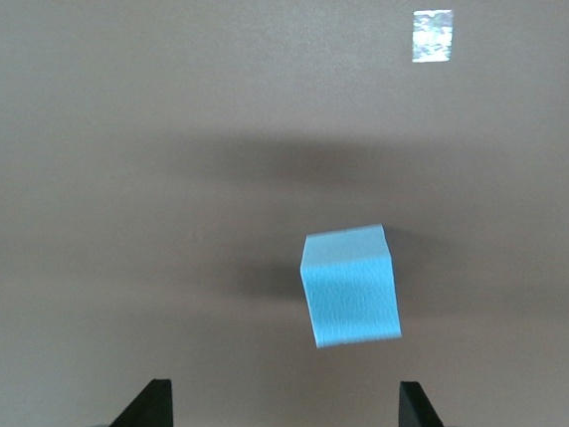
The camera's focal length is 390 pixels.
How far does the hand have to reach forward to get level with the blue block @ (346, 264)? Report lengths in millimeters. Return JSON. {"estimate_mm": 76}
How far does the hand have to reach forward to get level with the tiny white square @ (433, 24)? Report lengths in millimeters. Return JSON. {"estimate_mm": 98}
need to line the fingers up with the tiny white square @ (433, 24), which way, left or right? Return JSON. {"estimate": "right"}
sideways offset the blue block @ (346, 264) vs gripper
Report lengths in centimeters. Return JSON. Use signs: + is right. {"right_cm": 3.2}
